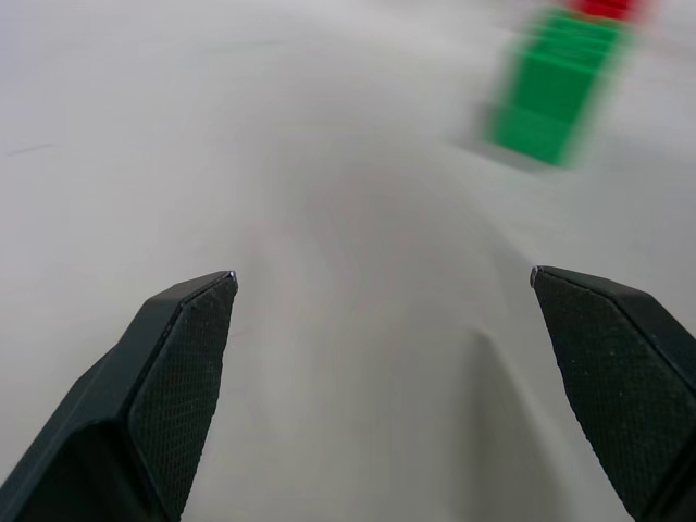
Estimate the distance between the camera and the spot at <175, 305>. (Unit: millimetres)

about 73 mm

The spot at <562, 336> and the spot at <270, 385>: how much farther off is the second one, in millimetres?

about 23 mm

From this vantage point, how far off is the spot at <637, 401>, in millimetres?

about 65 mm

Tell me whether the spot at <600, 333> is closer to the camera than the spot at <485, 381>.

yep

